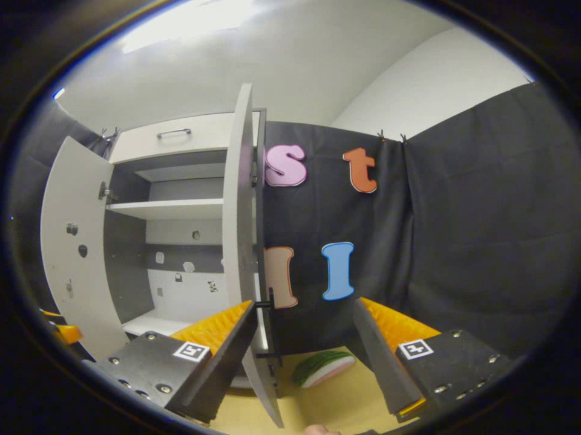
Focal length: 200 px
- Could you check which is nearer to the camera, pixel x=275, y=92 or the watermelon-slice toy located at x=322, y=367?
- The watermelon-slice toy located at x=322, y=367 is the nearer one.
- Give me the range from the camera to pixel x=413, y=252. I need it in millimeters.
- It's about 890 millimeters away.
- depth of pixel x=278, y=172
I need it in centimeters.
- Estimated at 83.9 centimeters.
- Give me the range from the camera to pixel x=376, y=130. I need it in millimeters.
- Estimated at 1407 millimeters.
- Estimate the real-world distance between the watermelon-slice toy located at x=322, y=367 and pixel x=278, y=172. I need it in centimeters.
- approx 94.0 centimeters
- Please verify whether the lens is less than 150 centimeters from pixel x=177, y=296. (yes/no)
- Yes.
